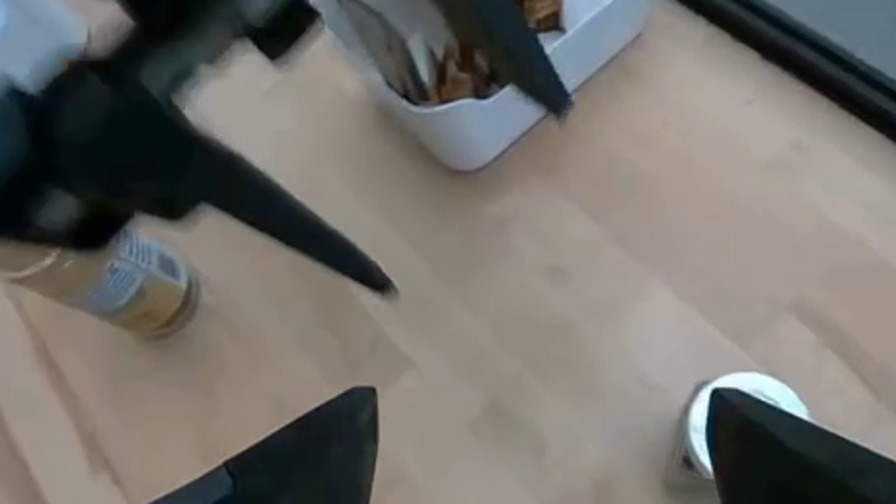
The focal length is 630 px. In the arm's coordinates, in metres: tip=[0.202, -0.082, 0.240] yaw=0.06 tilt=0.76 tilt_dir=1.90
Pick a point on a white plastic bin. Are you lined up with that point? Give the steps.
White plastic bin: at (466, 131)
Where the gripper would land if lowered vertically: (617, 500)
Offset right in the image ≈ -0.070 m
Offset up in the image ≈ 0.207 m
Image right, in the arm's axes = (cos(yaw), sin(yaw)) = (cos(0.06), sin(0.06)) = (0.998, 0.060)
Image up, in the arm's axes = (-sin(yaw), cos(yaw)) = (-0.060, 0.998)
Move = offset right × image right + offset up × image up = -0.070 × (0.998, 0.060) + 0.207 × (-0.060, 0.998) = (-0.082, 0.202) m
Target = tip + move = (0.202, -0.082) + (-0.082, 0.202) = (0.120, 0.120) m
Distance to move = √((-0.082)² + 0.202²) = 0.218 m
Lined up (within 0.02 m)? 0.218 ≥ 0.02, so no
